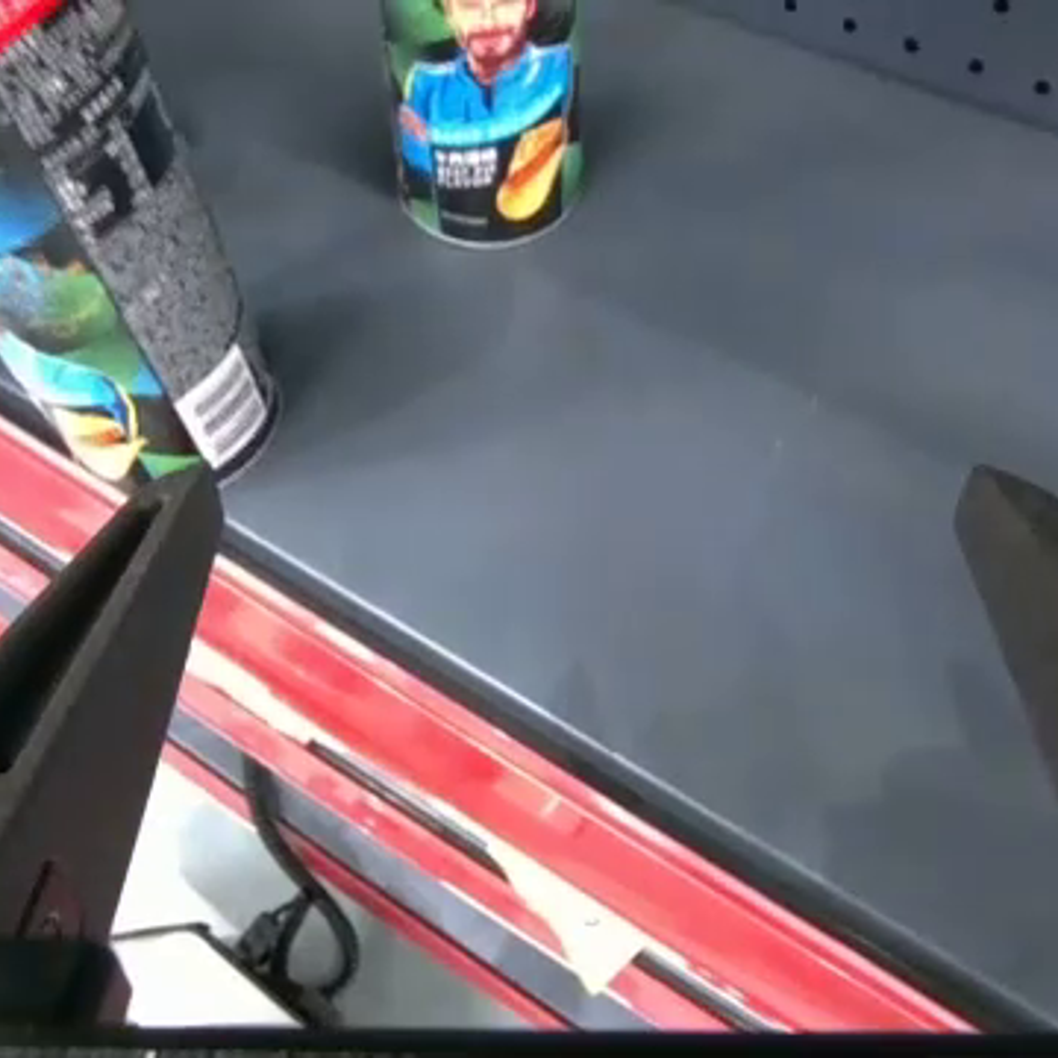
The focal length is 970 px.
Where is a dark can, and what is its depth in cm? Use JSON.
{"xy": [486, 54], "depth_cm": 26.3}
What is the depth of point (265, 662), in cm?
28.5
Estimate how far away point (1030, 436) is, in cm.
28.6
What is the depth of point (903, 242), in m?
0.326
